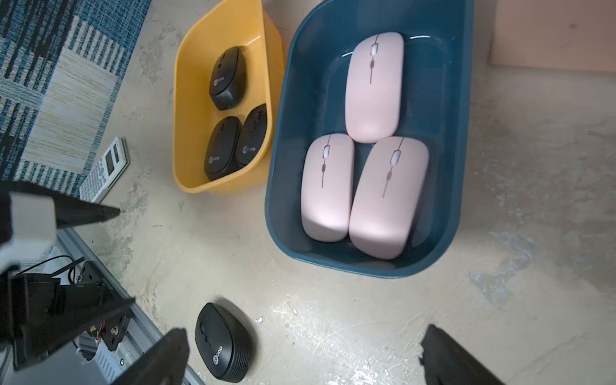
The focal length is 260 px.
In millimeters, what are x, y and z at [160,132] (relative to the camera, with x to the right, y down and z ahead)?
(-285, -107, 494)

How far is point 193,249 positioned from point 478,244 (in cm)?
36.3

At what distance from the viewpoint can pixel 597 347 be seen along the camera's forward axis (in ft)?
0.572

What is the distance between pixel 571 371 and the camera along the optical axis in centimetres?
17.8

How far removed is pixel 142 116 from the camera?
21.29 inches

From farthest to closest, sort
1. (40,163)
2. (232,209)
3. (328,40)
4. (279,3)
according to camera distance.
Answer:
(40,163)
(279,3)
(232,209)
(328,40)

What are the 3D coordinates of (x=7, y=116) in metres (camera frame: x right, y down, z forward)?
(-0.627, -0.146, 0.527)

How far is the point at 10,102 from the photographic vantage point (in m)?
0.525

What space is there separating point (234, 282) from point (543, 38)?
1.227 ft

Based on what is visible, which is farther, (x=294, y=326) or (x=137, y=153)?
(x=137, y=153)

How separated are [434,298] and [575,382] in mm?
96

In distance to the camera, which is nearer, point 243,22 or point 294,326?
point 294,326

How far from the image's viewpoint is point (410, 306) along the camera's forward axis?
23.2 cm

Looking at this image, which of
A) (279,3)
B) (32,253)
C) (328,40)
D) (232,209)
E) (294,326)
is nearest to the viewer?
(32,253)

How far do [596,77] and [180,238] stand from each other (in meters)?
0.495

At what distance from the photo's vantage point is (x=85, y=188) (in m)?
0.566

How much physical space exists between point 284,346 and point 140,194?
0.389 metres

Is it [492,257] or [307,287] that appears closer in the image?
[492,257]

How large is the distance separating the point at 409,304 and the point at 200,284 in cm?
28.1

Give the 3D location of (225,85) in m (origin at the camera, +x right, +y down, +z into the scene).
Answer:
(-0.119, -0.142, 0.372)

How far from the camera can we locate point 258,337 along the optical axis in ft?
0.985

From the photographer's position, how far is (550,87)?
8.62 inches

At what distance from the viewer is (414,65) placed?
0.908ft
